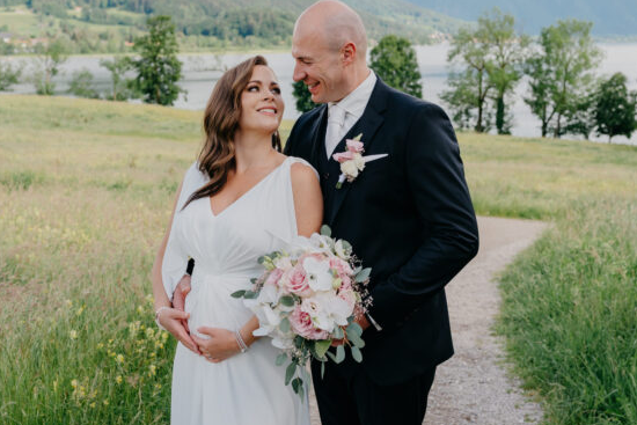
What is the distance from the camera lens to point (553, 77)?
64345mm

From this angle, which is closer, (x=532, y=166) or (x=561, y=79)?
(x=532, y=166)

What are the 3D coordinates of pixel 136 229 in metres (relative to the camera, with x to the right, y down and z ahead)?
(-2.56, 0.24, 9.33)

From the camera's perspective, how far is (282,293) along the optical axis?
252cm

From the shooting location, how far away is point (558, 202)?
19.4 metres

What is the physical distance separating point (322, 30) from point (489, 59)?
63.2 metres

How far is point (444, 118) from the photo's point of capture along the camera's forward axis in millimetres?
2856

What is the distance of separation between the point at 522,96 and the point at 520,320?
203 feet

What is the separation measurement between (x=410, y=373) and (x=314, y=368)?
1.75 ft

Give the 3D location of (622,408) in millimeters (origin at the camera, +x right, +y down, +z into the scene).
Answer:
(2145, 1381, 4717)

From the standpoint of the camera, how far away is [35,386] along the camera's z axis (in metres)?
3.86

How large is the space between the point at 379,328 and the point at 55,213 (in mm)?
8565

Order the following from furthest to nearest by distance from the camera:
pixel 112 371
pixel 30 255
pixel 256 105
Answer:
1. pixel 30 255
2. pixel 112 371
3. pixel 256 105

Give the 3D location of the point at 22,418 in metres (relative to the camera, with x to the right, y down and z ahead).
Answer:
(-1.64, 1.14, 3.67)

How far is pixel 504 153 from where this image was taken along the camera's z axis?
41.1 meters

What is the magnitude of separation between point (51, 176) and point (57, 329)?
512 inches

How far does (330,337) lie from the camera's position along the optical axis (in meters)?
2.53

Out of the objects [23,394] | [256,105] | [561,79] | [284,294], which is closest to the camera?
[284,294]

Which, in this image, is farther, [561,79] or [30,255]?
[561,79]

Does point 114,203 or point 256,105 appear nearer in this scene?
point 256,105

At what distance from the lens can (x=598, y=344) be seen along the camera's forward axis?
573 centimetres

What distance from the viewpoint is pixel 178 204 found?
10.9 feet

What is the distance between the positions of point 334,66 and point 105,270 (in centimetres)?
434
